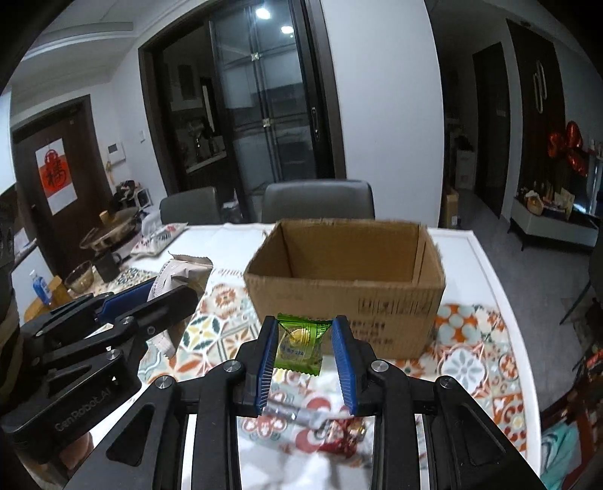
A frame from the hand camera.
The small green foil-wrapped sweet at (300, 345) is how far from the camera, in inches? 5.1 inches
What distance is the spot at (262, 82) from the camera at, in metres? 1.179 metres
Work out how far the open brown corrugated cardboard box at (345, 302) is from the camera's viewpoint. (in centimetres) 24.7 centimetres
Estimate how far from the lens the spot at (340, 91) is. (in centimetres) 102.9 centimetres
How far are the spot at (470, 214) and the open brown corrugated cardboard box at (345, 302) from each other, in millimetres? 2694 millimetres
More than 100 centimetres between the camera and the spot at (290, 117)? yes
